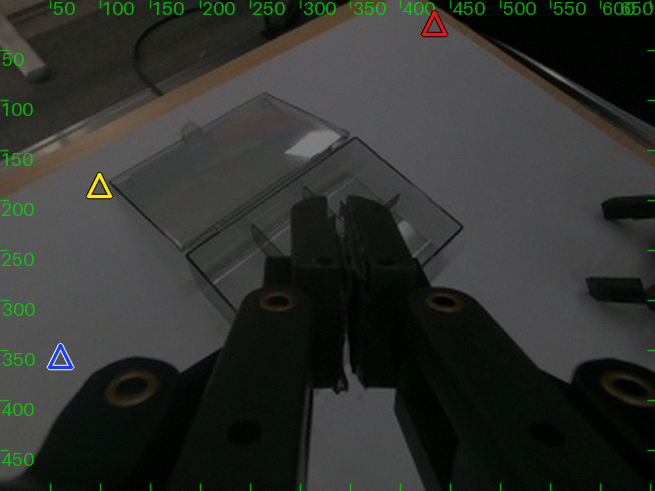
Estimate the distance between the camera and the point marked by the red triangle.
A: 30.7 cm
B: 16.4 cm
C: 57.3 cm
C
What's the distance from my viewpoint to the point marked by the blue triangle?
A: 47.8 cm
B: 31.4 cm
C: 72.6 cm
B
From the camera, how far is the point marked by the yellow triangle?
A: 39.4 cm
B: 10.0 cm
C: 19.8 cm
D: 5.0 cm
A
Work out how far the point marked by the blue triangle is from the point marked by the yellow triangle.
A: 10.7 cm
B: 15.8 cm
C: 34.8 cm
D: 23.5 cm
B
